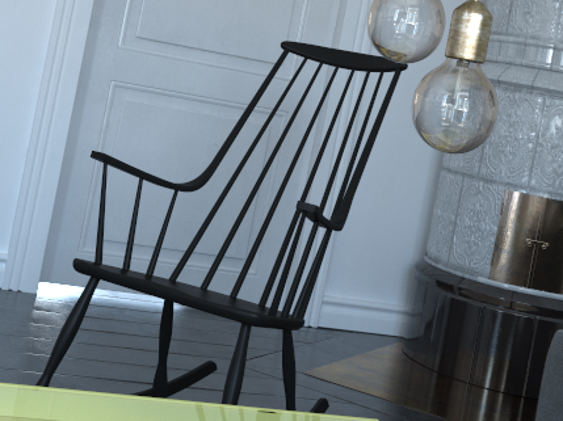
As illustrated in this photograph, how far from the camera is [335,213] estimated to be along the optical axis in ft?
9.66

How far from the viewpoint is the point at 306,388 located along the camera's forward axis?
3.54m

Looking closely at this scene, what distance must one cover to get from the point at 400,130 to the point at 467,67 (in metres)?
3.47

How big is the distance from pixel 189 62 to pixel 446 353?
4.50 ft

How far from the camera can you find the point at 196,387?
3.33 m

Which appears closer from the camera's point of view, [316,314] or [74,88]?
[74,88]

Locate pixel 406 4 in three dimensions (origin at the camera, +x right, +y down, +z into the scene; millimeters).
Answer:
(115, -189, 1050)

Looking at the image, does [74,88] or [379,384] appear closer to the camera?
[379,384]

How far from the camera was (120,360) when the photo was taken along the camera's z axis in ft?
11.4

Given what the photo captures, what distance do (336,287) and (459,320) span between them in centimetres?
60

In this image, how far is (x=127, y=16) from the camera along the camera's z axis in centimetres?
411

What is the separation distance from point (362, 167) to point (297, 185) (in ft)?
4.82

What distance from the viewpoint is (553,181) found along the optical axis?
389 centimetres

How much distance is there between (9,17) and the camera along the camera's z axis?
394cm

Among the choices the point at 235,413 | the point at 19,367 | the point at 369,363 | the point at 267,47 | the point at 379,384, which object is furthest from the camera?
the point at 235,413

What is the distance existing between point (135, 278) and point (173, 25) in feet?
5.76

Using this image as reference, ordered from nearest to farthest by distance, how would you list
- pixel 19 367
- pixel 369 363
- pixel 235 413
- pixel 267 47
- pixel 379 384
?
pixel 19 367 → pixel 379 384 → pixel 369 363 → pixel 267 47 → pixel 235 413

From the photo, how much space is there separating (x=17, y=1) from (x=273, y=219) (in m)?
1.24

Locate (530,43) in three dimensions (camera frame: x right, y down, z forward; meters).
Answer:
(0.86, -0.57, 3.93)

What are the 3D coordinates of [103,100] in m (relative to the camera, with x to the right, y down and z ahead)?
(-0.64, -0.39, 4.14)

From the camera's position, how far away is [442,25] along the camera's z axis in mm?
1071

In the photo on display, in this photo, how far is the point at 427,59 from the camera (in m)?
4.41

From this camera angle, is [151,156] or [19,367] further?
[151,156]
